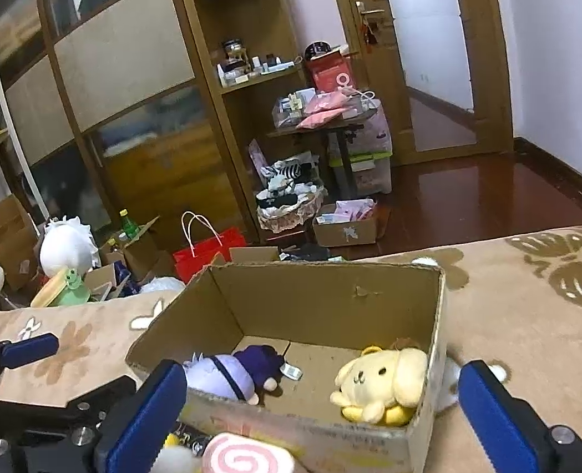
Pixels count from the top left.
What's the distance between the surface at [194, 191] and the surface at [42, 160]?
0.908 metres

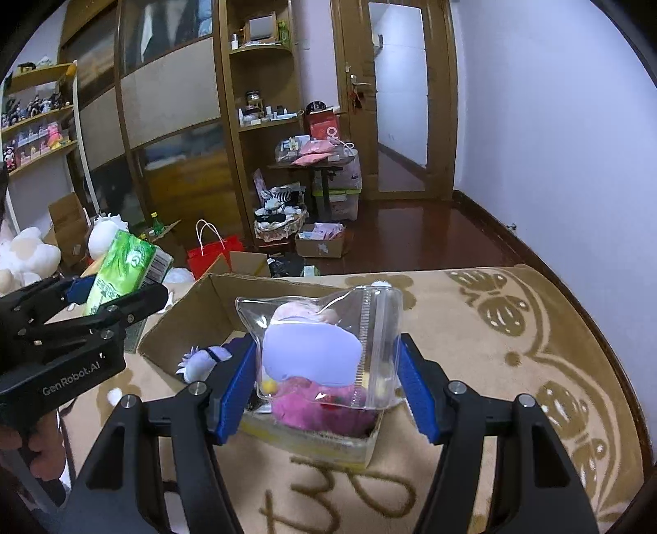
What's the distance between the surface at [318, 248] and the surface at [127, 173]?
1.376 metres

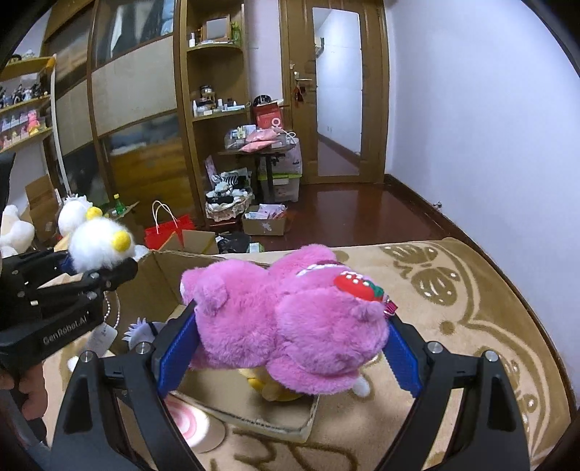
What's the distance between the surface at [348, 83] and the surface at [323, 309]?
1.993 metres

